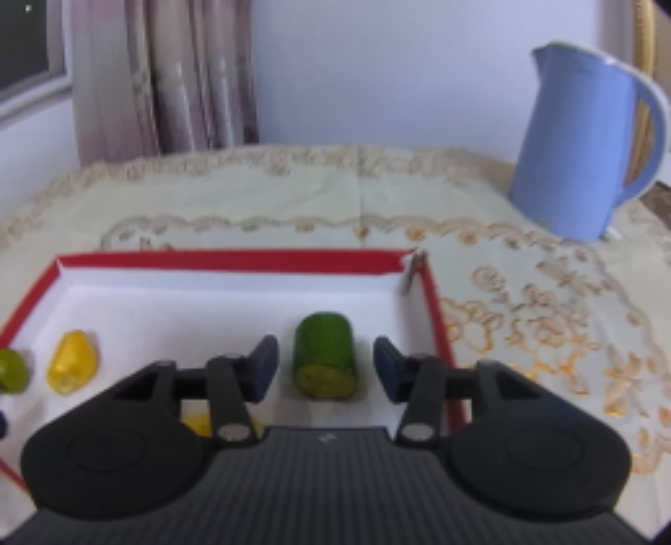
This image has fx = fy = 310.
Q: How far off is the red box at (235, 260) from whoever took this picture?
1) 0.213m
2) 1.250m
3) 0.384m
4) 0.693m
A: 1) 0.213m
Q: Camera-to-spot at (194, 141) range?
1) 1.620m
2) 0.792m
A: 2) 0.792m
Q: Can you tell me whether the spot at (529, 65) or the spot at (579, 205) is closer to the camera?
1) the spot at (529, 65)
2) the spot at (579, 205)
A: 2) the spot at (579, 205)
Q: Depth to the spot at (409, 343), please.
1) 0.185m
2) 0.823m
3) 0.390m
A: 1) 0.185m
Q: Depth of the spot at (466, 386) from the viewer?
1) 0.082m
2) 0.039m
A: 1) 0.082m
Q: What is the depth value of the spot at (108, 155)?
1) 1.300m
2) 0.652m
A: 2) 0.652m
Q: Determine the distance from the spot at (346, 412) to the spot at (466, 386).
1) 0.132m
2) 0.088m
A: 2) 0.088m
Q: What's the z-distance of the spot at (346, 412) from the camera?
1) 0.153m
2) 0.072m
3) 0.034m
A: 1) 0.153m
